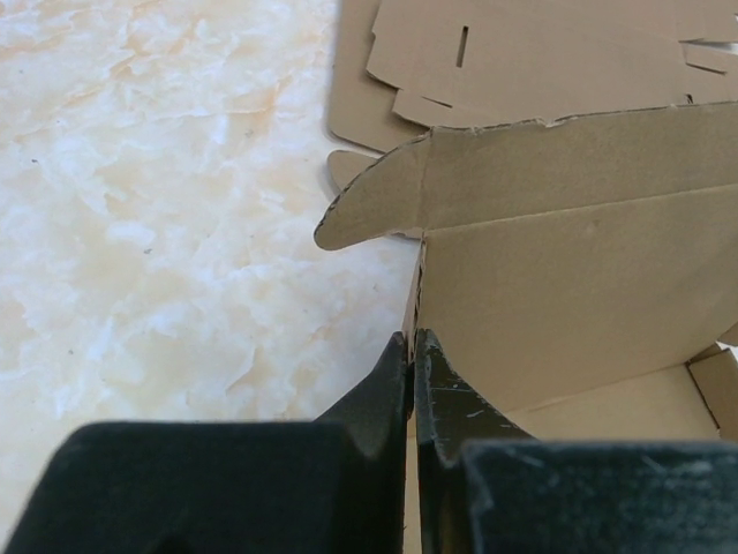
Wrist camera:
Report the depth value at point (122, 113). That's 12.9 in.
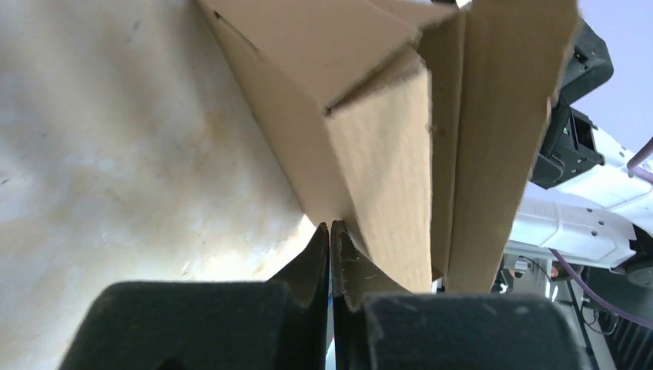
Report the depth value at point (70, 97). That's 4.6 in.
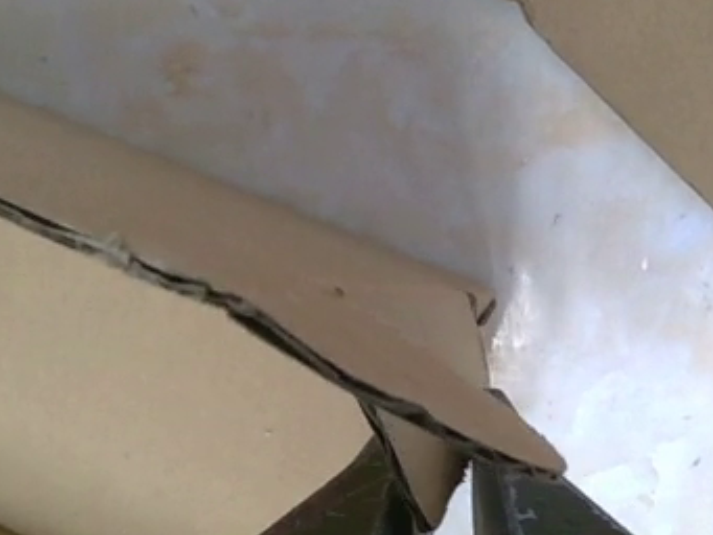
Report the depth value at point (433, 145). That's 9.3 in.
